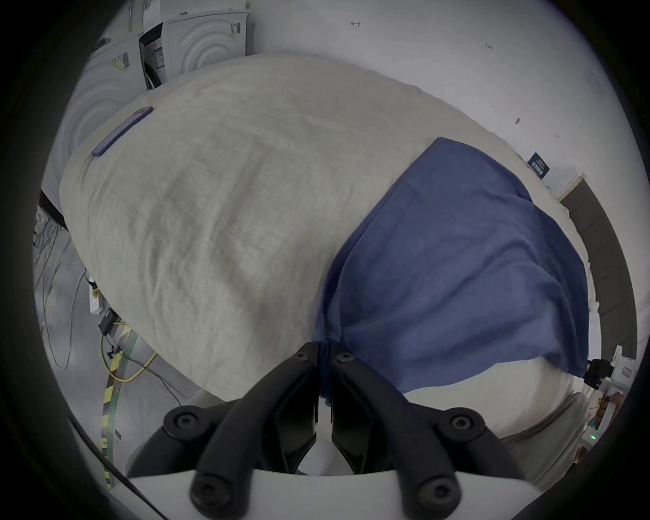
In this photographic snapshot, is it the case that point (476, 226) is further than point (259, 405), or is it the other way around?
point (476, 226)

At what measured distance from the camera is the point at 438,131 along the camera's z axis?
0.283 metres

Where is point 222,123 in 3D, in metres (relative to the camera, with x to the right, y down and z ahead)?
(-0.138, -0.183, 0.190)

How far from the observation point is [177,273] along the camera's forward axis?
110mm

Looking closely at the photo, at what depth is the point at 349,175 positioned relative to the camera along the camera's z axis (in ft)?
0.567

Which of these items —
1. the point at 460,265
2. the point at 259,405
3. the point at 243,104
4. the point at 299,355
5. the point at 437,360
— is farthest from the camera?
the point at 243,104

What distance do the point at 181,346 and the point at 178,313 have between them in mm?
22

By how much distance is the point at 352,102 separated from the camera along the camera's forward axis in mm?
267

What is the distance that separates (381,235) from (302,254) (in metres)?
0.066

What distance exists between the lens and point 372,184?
0.173 meters

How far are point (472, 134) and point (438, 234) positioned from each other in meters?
0.516

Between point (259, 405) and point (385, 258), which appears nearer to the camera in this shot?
point (259, 405)

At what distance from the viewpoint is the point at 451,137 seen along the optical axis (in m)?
0.287

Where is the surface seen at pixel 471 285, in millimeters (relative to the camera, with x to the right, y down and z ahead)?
(140, 25, 150)

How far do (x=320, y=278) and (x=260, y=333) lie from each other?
0.172 ft

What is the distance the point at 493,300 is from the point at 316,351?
0.608 feet

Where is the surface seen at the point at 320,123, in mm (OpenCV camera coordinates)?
(-7, -180, 211)

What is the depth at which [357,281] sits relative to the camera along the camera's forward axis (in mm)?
134

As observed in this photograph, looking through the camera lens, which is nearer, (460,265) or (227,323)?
(227,323)

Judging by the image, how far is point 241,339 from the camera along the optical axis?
10.4 cm

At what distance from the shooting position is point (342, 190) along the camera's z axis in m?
0.162

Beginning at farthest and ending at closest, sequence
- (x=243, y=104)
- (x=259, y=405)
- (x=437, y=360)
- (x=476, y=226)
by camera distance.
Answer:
(x=243, y=104) > (x=476, y=226) > (x=437, y=360) > (x=259, y=405)

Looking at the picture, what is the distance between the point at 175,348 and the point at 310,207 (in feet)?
0.482
